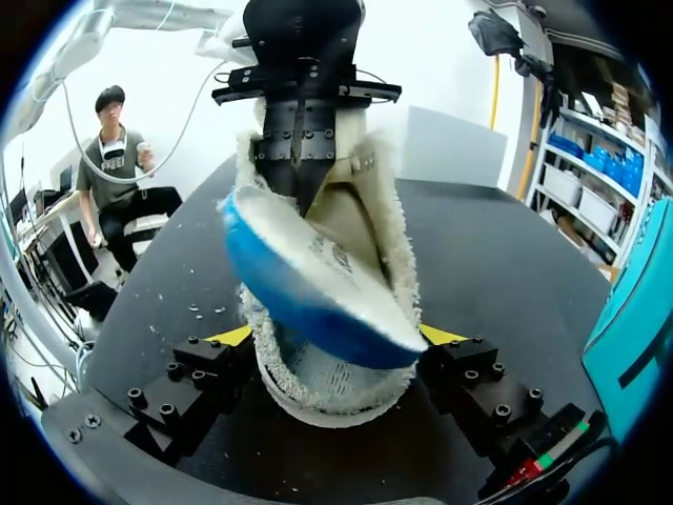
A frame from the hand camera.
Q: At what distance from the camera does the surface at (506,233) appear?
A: ~246 mm
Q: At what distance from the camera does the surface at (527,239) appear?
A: ~238 mm
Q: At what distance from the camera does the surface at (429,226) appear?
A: ~242 mm
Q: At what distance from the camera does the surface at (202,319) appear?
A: ~122 mm
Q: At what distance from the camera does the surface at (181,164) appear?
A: ~1304 mm
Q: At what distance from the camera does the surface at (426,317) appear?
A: ~137 mm
